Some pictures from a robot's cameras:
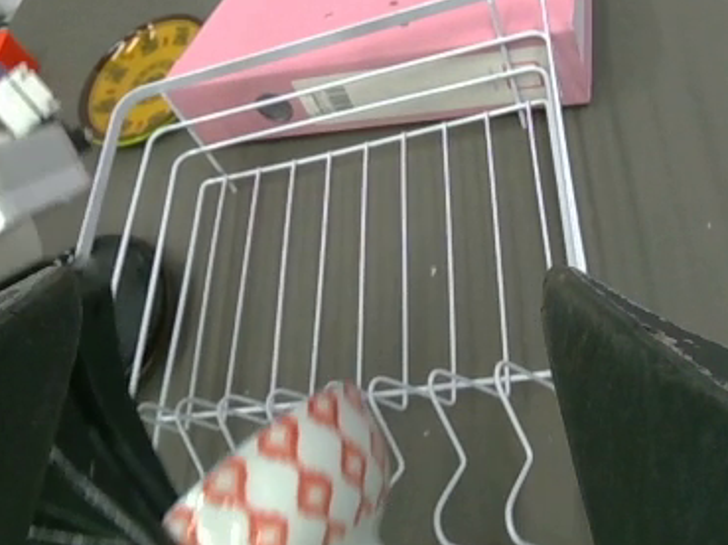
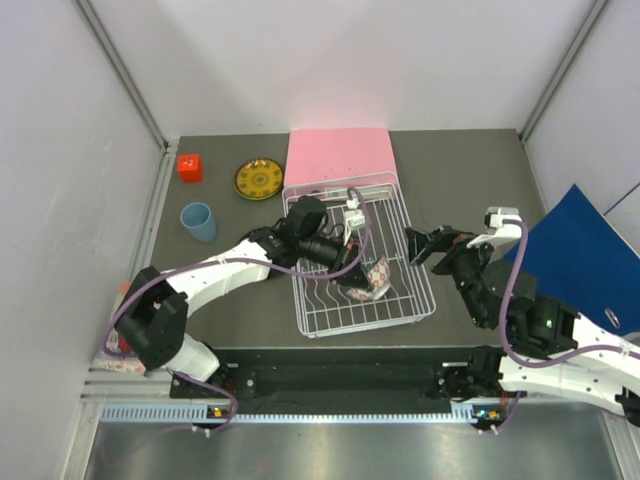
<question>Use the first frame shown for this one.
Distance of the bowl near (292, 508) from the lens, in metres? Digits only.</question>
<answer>0.265</answer>
